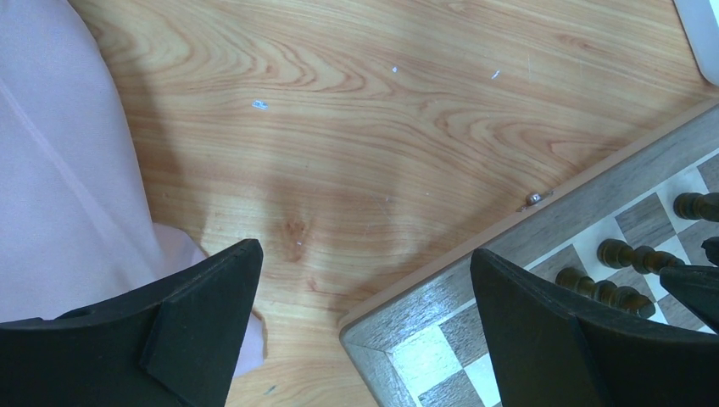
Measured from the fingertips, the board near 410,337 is 82 millimeters away.
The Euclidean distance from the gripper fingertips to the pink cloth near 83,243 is 121 millimeters.
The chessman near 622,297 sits 124 millimeters from the gripper's fingertips.
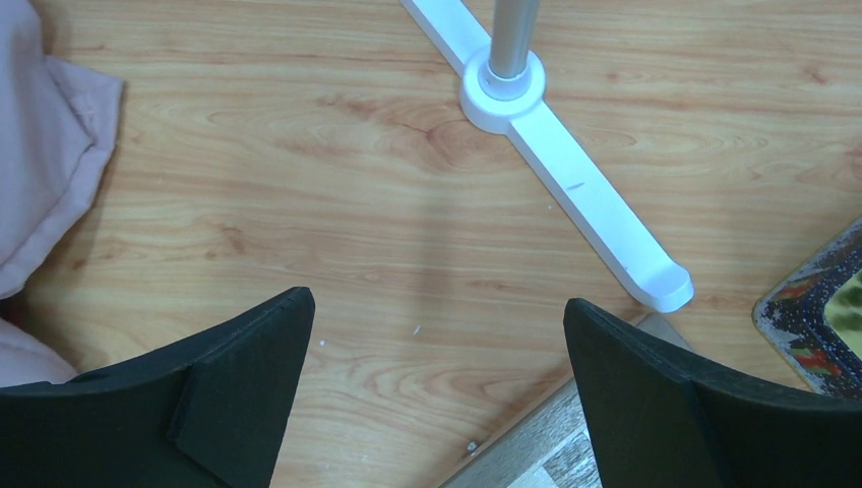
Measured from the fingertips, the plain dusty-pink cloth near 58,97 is 354 millimeters away.
